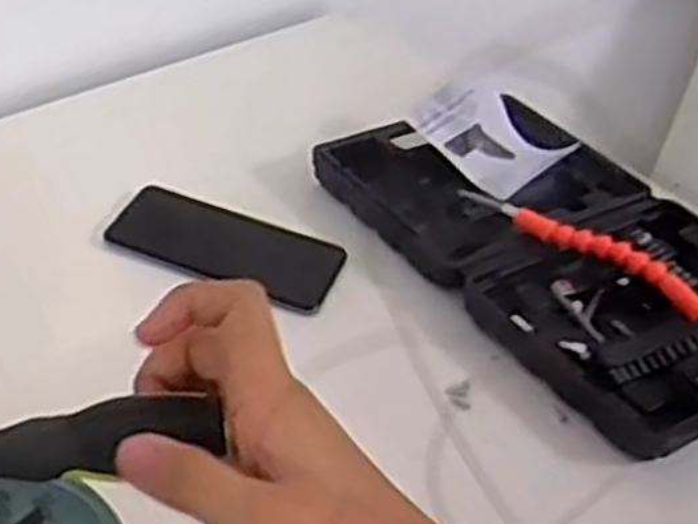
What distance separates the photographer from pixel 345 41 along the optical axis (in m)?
0.91

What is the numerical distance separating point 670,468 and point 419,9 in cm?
78.6

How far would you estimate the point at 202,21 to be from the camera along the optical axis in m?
1.19

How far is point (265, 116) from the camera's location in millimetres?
853

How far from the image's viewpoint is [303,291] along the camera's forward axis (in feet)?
2.25

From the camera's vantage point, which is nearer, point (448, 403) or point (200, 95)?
point (448, 403)

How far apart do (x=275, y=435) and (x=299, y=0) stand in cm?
91.9

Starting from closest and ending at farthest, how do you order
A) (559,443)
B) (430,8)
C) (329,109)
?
(559,443), (329,109), (430,8)

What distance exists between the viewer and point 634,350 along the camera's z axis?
67.7cm

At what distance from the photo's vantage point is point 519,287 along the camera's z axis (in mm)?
710

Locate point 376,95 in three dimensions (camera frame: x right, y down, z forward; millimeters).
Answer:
(23, -145, 899)

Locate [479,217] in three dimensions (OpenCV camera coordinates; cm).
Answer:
(9.2, -3.2, 75.8)

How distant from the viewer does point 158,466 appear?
339 mm

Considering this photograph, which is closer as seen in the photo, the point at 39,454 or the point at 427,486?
the point at 39,454

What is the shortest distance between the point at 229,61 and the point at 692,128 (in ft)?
3.31

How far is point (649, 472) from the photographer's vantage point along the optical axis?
616 mm

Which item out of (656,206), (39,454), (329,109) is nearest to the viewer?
(39,454)

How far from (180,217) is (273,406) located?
38.5cm

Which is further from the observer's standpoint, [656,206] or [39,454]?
[656,206]

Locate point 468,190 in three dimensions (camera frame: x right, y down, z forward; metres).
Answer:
(0.086, -0.052, 0.767)

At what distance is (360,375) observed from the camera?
0.67 m

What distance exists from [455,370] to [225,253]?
0.17m

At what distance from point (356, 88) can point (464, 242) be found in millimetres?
203
